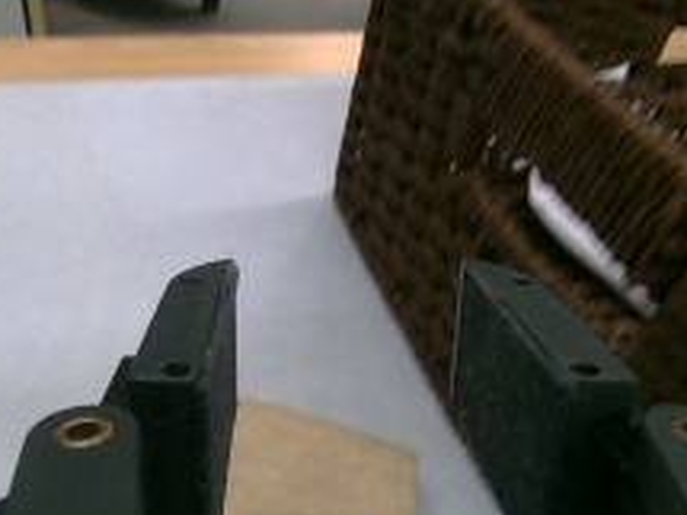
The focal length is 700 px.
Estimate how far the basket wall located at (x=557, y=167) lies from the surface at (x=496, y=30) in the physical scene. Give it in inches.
1.8in
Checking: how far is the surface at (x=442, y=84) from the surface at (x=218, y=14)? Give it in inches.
72.5in
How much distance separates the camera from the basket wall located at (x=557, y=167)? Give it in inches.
7.1in
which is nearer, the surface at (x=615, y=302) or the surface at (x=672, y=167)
the surface at (x=672, y=167)
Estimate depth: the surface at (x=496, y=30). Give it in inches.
7.9in
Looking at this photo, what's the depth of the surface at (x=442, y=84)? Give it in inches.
9.1in
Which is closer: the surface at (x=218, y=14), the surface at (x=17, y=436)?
the surface at (x=17, y=436)
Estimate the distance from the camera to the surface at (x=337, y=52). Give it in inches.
18.4in
